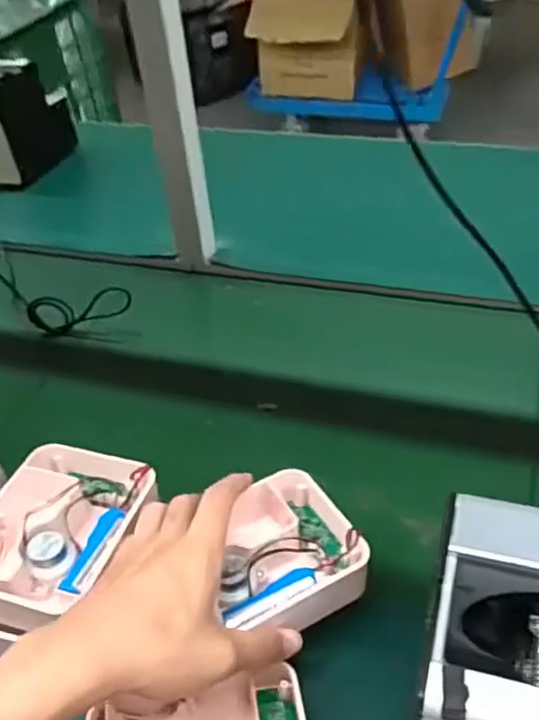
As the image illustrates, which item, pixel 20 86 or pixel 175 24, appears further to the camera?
pixel 20 86

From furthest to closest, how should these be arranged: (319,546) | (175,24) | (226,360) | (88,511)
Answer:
(226,360) > (175,24) > (88,511) > (319,546)

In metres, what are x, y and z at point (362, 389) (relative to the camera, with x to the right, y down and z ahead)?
(0.107, 0.039, 0.707)

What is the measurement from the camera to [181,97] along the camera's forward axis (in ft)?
2.353

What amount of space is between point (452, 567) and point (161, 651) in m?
0.152

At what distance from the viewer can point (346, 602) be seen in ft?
1.246

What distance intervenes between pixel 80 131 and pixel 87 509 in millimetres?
969

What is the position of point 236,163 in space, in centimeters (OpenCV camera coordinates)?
(-4.5, -27.4, 96.1)

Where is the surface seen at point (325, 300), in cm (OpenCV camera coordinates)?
(6.6, -6.2, 72.9)

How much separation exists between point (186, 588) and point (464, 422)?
0.424 m

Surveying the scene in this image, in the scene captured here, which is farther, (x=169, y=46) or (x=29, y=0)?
(x=29, y=0)

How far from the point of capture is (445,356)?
67.8 centimetres

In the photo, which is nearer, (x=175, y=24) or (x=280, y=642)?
(x=280, y=642)

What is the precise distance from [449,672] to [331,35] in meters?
2.811

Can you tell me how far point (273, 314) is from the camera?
0.749 meters

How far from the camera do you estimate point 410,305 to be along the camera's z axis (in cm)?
69.5

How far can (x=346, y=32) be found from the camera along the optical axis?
2673mm

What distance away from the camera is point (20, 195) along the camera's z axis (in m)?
1.056

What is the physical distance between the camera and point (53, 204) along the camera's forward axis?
1077mm

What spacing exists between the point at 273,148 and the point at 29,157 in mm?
398

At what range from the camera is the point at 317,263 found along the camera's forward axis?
1.026 metres

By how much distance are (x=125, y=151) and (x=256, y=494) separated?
3.227 ft

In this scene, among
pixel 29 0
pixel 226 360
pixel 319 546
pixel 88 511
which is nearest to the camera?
pixel 319 546
